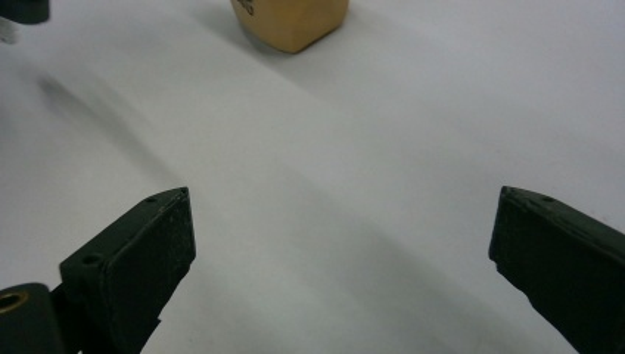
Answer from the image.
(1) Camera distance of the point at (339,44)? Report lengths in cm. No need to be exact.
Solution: From the viewpoint of this photo, the point at (339,44) is 21cm away.
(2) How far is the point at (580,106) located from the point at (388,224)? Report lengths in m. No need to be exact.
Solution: In the real scene, the point at (580,106) and the point at (388,224) are separated by 0.13m, point to point.
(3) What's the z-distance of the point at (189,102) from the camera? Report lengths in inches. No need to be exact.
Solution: Seen from the camera, the point at (189,102) lies at a depth of 8in.
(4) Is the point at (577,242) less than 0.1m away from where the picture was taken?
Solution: Yes.
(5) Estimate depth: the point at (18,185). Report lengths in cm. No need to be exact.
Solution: From where the picture was taken, the point at (18,185) is about 18cm away.
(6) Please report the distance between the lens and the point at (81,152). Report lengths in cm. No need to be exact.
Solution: Looking through the camera, the point at (81,152) is about 19cm away.
